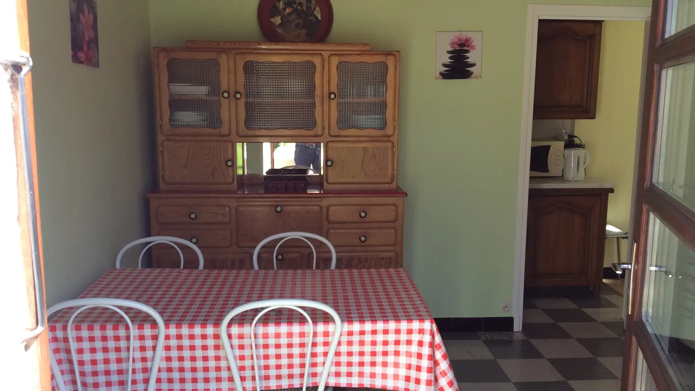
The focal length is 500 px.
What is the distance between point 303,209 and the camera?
2.82 meters

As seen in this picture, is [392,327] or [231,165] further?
[231,165]

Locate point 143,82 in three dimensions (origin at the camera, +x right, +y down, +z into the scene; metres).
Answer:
(-1.16, -0.65, 2.88)

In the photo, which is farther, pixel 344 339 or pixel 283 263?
pixel 283 263

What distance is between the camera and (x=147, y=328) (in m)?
1.54

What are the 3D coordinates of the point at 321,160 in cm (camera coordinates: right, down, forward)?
(-15, -21, 300)

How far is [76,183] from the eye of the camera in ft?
6.44

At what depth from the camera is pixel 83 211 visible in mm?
2029

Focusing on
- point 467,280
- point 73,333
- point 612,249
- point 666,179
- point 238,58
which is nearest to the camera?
point 666,179

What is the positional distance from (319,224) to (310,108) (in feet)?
2.16

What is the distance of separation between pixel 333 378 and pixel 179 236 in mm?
1521

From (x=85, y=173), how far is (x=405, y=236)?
191cm

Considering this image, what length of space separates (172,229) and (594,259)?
3.05 metres

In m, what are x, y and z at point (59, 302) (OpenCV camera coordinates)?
(-0.97, 0.36, 1.70)

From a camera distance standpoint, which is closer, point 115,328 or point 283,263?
point 115,328

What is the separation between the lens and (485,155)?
3189 mm

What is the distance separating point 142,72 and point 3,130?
8.45 ft

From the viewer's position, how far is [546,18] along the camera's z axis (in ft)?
10.2

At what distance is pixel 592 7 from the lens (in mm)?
3107

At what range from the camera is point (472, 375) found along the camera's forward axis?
272cm

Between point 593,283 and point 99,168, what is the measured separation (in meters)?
3.52

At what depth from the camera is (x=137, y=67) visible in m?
2.77

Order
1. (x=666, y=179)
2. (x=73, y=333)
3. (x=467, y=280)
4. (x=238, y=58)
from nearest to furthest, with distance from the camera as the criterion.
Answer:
(x=666, y=179)
(x=73, y=333)
(x=238, y=58)
(x=467, y=280)
